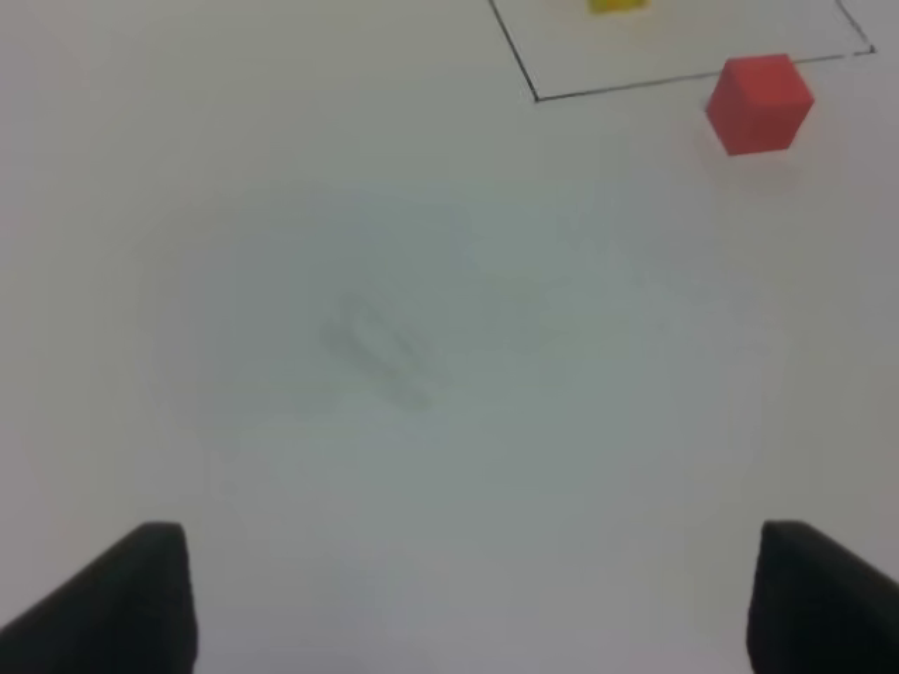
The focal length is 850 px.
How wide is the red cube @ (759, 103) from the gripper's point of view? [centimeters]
Around 5.7 cm, I'd say.
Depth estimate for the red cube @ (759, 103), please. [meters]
About 0.437 m.
